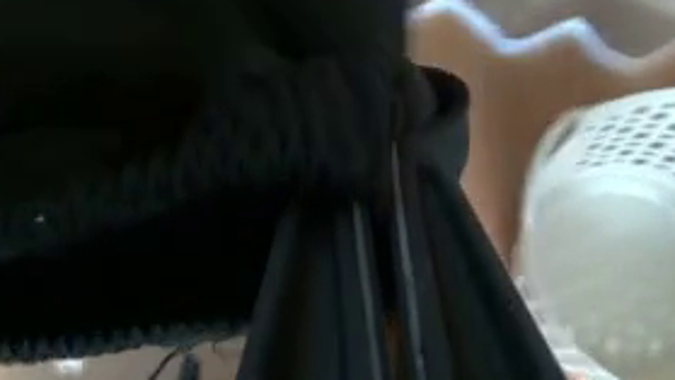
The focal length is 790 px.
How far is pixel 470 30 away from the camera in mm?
1300

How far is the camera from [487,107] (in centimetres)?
127.0

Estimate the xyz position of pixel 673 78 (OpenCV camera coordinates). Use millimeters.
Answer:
(542, -180, 1284)

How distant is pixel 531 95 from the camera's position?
50.10 inches

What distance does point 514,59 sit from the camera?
1288mm

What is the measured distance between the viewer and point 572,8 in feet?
4.019

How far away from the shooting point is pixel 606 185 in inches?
47.38

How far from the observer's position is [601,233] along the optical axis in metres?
1.207

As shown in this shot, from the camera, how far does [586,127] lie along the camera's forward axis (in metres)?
0.933

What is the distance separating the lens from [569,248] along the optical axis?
1.200 meters
